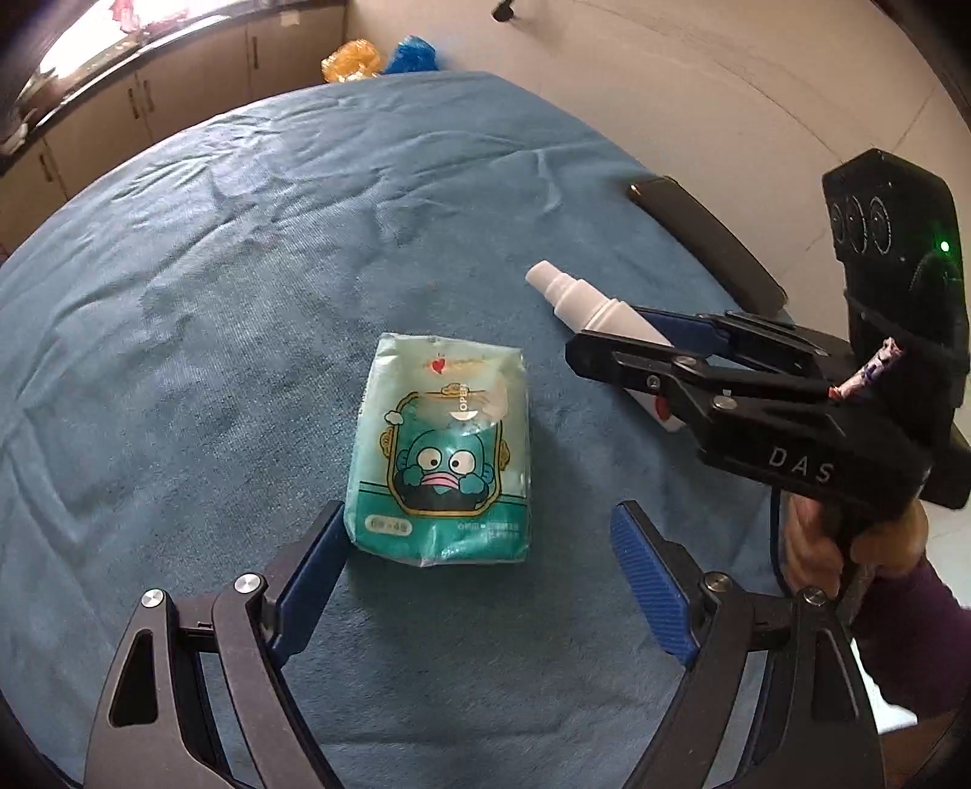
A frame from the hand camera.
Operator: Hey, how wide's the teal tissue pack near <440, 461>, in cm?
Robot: 5.2
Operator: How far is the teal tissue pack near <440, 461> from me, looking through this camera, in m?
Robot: 0.105
